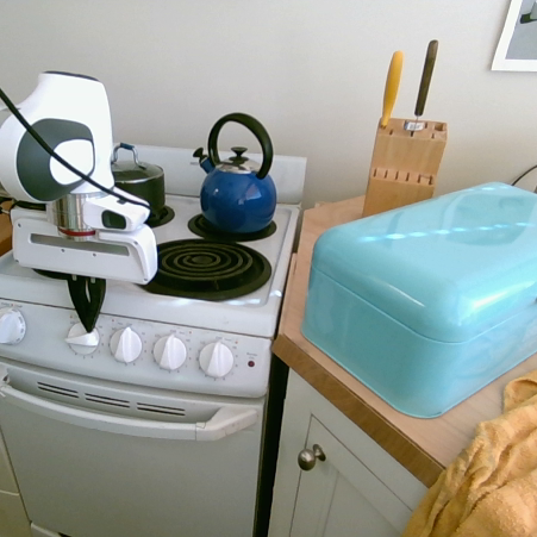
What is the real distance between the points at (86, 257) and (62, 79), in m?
0.221
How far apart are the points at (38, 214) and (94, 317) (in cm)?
16.1
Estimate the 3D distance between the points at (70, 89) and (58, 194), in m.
0.115
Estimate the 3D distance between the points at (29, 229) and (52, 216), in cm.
6.1
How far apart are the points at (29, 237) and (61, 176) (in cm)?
18.1
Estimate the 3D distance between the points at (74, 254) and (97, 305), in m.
0.084
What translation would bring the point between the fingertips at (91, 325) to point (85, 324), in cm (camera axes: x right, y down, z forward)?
-0.5, -0.3, -1.3
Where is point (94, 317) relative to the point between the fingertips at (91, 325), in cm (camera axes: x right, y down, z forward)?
1.1, -1.4, -2.2
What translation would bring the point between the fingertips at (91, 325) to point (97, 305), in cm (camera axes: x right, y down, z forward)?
1.6, -3.1, -3.0
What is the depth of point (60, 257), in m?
0.632
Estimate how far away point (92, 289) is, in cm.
65.4
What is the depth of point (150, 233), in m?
0.612
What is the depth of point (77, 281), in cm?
65.2
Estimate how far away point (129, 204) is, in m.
0.595
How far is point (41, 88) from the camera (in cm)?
49.5
